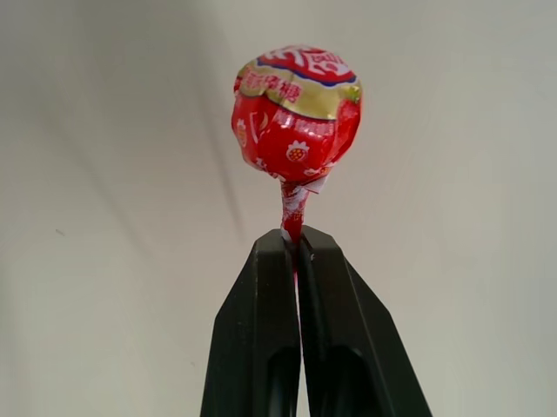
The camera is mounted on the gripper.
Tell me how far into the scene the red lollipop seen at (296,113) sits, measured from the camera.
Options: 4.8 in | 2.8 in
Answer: 2.8 in
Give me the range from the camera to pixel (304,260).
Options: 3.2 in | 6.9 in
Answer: 3.2 in
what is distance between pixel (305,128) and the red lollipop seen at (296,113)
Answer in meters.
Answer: 0.004 m.
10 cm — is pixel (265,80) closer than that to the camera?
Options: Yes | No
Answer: Yes
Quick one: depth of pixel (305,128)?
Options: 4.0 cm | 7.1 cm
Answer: 7.1 cm
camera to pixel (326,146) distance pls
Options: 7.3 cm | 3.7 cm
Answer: 7.3 cm
